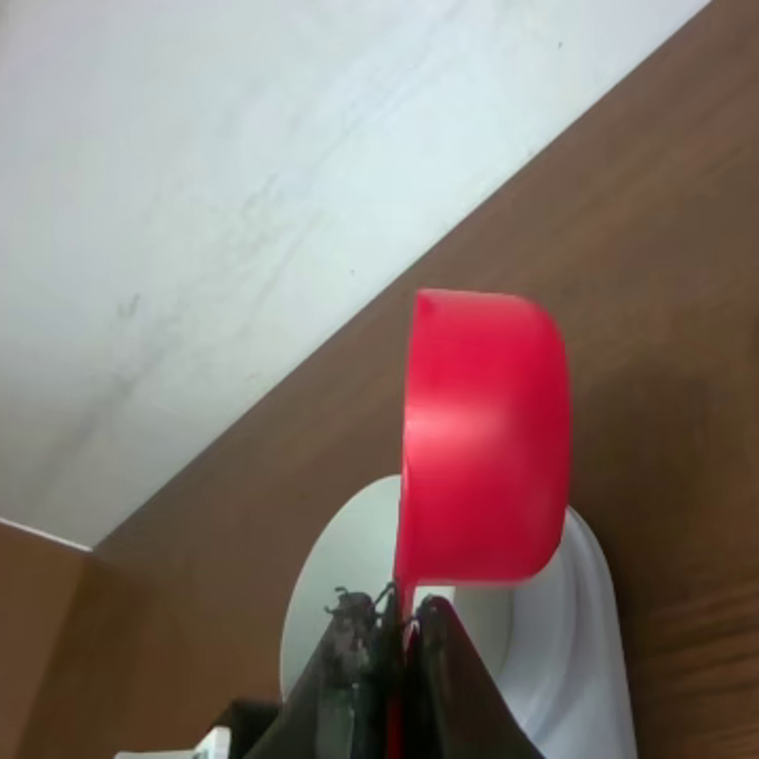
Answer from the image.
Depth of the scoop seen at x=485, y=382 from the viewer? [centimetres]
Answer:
9.5 cm
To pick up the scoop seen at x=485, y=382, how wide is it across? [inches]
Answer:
0.9 in
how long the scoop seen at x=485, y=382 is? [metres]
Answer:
0.043 m
